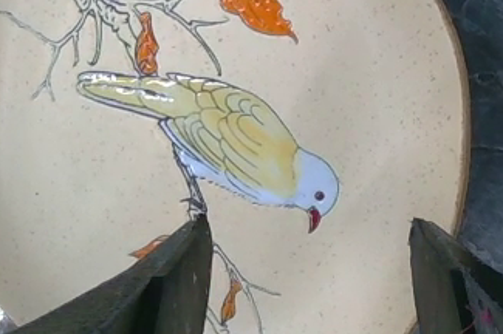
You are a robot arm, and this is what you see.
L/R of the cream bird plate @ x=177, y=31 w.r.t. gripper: left
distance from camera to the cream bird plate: 8 in
